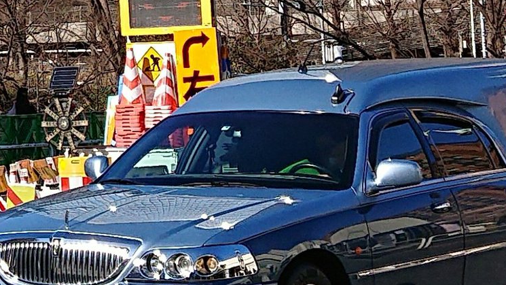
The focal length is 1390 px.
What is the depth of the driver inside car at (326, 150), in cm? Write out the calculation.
Edges: (280, 169), (342, 169)
True span ≈ 35.7 cm
Span in the image = 342 − 280 = 62 px
Distance from the camera = focal length × true span / span in the image = 1390 × 35.7 / 62 = 800.4 cm
